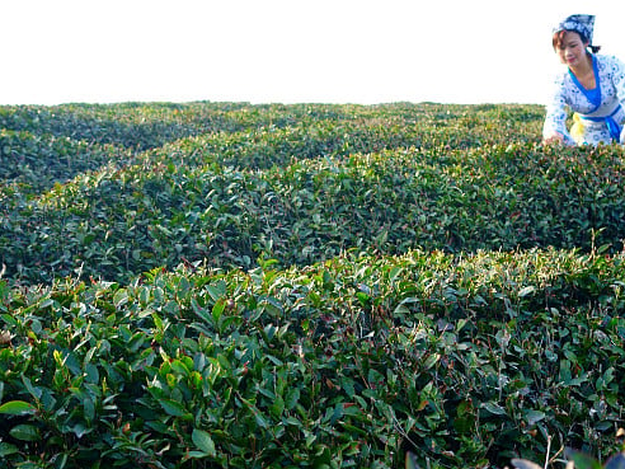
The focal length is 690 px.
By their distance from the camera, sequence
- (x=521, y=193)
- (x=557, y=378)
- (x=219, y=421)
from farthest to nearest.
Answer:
(x=521, y=193), (x=557, y=378), (x=219, y=421)

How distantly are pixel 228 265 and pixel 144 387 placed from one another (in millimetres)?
2493

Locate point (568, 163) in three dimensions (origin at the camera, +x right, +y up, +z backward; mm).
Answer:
(2425, 677, -6420)

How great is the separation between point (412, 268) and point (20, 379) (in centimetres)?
207

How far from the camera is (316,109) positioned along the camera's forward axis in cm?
1344

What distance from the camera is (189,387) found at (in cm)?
282

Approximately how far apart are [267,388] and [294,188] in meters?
3.26

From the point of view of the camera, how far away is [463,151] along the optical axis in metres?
7.10

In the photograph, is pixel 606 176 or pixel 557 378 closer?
pixel 557 378

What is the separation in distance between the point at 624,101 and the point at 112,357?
6.80m

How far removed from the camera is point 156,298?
350cm

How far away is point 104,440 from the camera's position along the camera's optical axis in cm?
275

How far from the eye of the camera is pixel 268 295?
3409 mm

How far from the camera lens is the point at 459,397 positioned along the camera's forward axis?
9.85ft

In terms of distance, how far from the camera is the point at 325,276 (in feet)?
12.0

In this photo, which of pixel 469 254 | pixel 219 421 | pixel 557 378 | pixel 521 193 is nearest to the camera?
pixel 219 421

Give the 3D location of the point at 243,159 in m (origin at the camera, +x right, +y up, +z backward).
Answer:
(-0.77, 0.84, -7.94)

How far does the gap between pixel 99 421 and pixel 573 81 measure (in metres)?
6.92

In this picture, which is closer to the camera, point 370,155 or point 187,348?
point 187,348

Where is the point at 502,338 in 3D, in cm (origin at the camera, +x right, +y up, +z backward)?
(89, -49, -317)

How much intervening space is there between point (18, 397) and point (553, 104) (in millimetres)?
6924

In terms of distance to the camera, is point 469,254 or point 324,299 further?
point 469,254

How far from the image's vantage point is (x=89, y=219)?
5.78 meters
